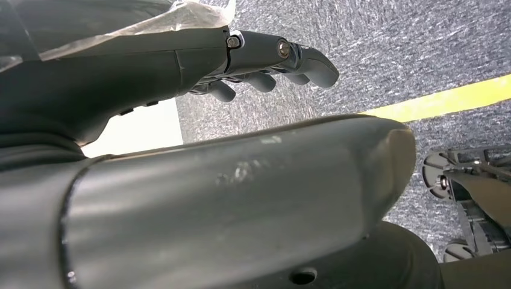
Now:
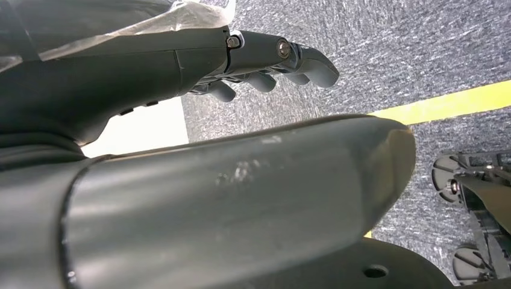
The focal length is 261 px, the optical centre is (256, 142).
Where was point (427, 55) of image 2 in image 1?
[416, 55]
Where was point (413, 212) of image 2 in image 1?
[405, 210]
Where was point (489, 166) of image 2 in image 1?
[476, 161]
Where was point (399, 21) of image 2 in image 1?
[389, 22]
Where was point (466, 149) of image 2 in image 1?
[454, 146]
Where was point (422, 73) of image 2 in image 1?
[412, 73]
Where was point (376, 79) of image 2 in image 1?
[368, 78]
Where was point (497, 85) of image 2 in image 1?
[483, 83]
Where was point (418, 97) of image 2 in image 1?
[408, 96]
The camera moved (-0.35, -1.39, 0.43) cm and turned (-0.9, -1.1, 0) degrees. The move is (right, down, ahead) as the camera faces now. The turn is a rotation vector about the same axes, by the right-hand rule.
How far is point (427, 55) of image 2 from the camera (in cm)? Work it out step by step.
In image 1: (416, 55)
Lens distortion: small
Without the rotation = (416, 55) rotated by (0.9, 1.1, 0) degrees = (424, 49)
Disparity in y = 49 - 55 = -6 px, too small to triangulate
Depth ≈ 54.5 cm
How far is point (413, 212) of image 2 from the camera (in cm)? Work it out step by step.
In image 1: (405, 210)
Lens distortion: small
Without the rotation = (405, 210) rotated by (0.9, 1.1, 0) degrees = (411, 206)
Disparity in y = 206 - 212 = -6 px, too small to triangulate
Depth ≈ 61.4 cm
